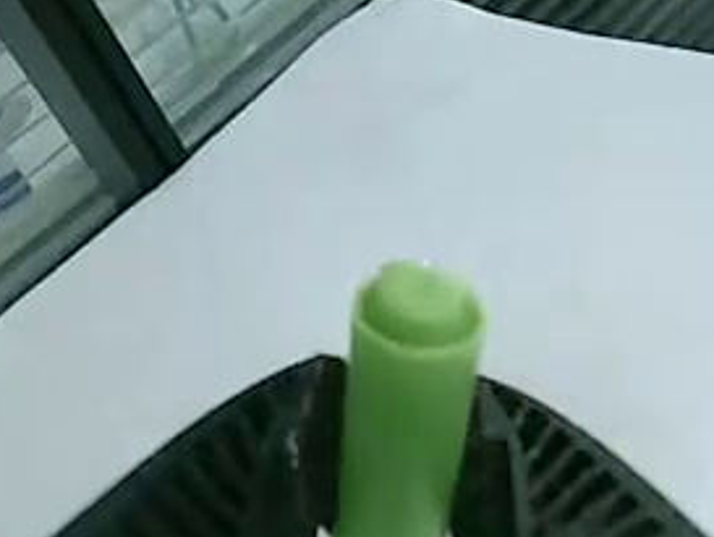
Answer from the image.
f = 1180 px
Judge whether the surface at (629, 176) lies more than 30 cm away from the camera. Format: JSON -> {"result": true}
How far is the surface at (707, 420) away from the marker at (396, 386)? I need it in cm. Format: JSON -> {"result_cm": 32.7}
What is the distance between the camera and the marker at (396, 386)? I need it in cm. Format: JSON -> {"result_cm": 12.0}
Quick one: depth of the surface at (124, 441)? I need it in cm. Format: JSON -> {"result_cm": 52.6}
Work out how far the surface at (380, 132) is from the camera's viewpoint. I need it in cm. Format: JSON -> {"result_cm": 61.3}
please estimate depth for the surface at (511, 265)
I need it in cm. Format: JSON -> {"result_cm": 51.0}
